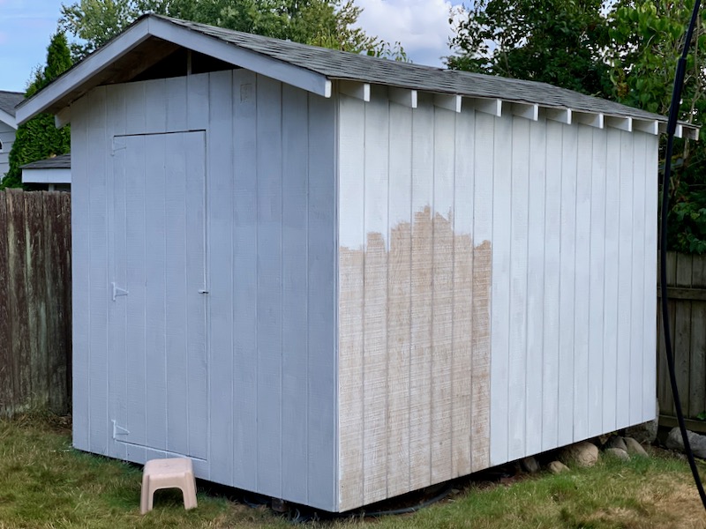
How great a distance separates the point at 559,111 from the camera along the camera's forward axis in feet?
21.4

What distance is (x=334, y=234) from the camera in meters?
5.10

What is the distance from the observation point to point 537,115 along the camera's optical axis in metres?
6.35

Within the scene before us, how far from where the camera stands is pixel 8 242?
742cm

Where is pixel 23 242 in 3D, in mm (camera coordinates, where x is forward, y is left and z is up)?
(7523, 2645, 173)

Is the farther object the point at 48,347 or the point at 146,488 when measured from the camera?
the point at 48,347

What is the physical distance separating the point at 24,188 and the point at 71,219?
987cm

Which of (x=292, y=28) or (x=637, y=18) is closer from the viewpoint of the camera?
(x=637, y=18)

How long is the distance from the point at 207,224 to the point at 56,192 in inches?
101

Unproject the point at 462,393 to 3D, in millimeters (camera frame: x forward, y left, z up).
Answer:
(5980, -701, -825)

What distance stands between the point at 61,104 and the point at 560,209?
3659mm

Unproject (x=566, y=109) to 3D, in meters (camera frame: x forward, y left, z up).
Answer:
(6.45, -1.47, 1.07)

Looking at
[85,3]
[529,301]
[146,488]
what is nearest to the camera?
[146,488]

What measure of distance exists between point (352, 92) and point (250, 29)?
27437 millimetres

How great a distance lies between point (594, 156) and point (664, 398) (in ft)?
7.84

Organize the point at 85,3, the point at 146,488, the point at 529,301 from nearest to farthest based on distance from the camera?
the point at 146,488, the point at 529,301, the point at 85,3

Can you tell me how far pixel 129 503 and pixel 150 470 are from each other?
0.88 feet

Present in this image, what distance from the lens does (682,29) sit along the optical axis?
8.29 meters

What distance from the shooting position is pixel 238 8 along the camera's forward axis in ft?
103

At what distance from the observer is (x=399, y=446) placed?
5.53m

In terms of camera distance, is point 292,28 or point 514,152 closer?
point 514,152

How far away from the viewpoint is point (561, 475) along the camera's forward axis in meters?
6.46

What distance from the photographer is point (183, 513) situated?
17.8ft
